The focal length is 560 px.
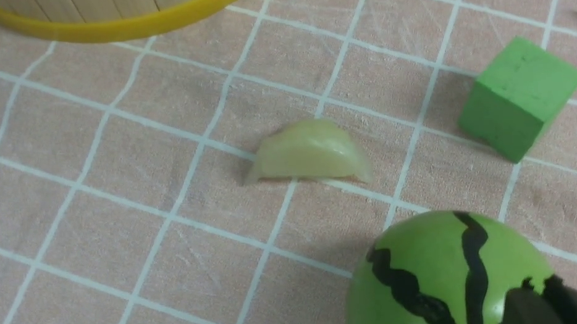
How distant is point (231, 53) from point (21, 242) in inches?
5.36

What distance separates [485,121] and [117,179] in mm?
175

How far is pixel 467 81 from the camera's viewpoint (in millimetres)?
283

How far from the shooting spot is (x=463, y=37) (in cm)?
29.3

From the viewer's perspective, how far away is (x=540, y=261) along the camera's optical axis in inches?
7.21

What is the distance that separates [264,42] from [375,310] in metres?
0.167

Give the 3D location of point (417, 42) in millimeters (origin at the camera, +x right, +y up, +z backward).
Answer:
(67, 62, -293)

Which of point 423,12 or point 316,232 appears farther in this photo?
point 423,12

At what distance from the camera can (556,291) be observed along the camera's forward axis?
0.101 m

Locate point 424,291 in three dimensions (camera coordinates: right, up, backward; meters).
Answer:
(0.042, -0.040, -0.171)

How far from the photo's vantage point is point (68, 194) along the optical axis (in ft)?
0.891

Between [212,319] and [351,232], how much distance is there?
0.238 ft

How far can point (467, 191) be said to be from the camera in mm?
259

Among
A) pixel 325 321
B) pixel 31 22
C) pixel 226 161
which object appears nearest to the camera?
pixel 325 321

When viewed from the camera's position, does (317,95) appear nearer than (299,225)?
No

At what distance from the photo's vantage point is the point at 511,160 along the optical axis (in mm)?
261

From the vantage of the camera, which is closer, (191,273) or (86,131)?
(191,273)

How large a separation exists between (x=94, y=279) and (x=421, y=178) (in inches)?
6.15

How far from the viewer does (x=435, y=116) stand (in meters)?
0.275

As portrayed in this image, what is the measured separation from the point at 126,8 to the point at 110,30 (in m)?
0.017

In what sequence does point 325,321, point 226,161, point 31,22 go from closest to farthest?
1. point 325,321
2. point 226,161
3. point 31,22

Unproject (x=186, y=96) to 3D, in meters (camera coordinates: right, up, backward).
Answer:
(-0.051, 0.033, -0.288)

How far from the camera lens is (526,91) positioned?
0.777 ft
